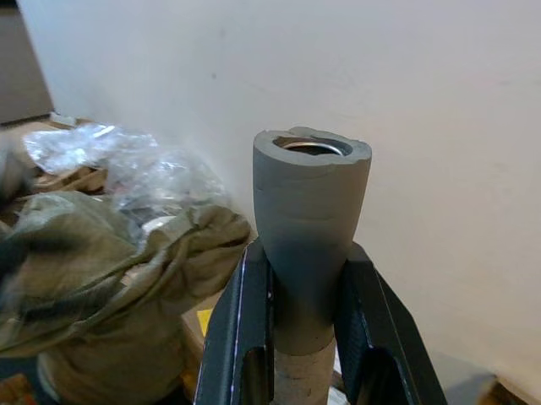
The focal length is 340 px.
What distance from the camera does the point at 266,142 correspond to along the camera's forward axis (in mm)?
78

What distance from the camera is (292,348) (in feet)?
0.30

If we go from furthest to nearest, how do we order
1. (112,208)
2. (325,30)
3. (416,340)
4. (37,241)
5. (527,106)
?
1. (112,208)
2. (37,241)
3. (325,30)
4. (527,106)
5. (416,340)

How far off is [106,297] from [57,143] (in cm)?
64.4

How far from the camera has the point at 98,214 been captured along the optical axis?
0.87 m

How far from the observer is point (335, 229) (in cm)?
7.4

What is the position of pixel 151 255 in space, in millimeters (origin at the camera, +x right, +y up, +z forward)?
(-263, -123, 767)

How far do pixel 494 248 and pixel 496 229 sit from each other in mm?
34

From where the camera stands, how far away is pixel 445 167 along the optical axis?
53.1 centimetres

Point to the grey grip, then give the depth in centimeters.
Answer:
(310, 219), 7.1 centimeters

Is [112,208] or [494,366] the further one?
[112,208]

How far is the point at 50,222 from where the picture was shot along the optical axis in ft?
2.49

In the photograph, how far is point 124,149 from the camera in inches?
42.88

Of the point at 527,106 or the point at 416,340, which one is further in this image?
the point at 527,106

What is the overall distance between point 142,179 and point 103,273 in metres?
0.30

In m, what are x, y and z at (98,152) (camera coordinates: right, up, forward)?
(-0.532, 0.150, 1.069)

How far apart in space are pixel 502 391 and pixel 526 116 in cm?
46.5

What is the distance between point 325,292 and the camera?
0.08 metres
